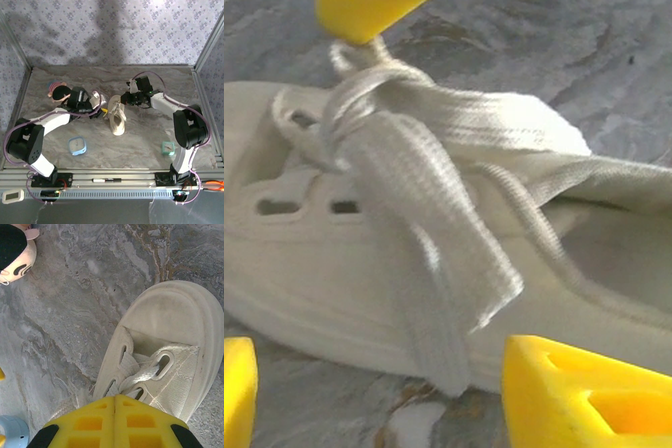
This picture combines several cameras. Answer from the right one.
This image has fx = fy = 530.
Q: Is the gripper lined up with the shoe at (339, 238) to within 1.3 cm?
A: No.
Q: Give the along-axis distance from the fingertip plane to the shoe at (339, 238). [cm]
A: 8.1 cm.
